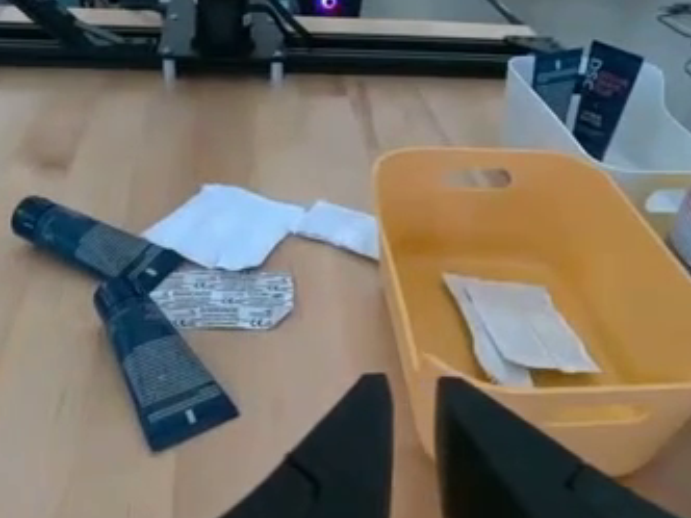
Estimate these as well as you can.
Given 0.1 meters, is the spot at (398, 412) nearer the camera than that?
No
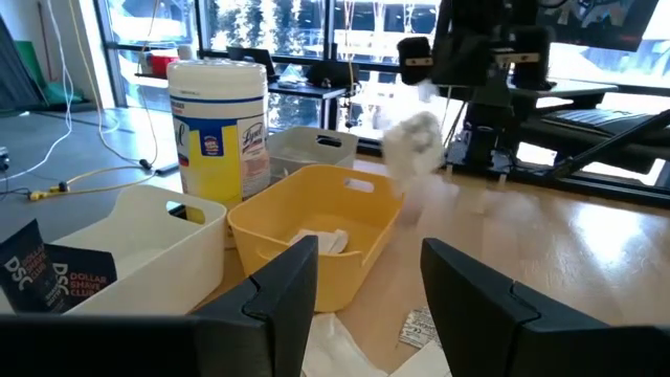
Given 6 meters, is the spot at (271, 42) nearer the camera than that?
Yes
